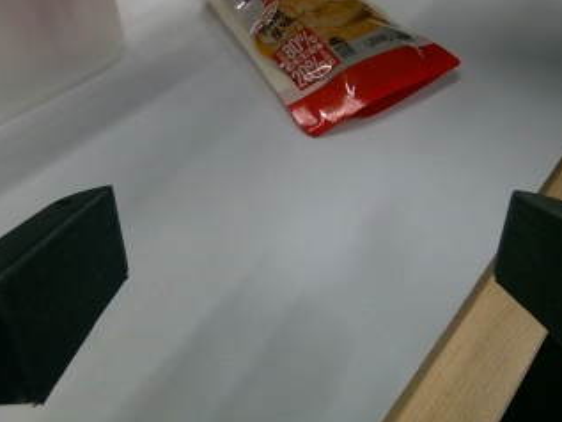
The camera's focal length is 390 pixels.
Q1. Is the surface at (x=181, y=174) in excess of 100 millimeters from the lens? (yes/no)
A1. yes

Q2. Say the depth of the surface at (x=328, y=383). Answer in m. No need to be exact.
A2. 0.13 meters

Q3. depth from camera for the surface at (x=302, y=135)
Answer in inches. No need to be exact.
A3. 7 inches

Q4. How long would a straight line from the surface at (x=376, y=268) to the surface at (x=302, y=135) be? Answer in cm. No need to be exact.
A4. 7 centimeters

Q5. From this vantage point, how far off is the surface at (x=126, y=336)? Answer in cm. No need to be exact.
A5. 13 centimeters

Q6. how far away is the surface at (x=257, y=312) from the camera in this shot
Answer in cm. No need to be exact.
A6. 14 centimeters

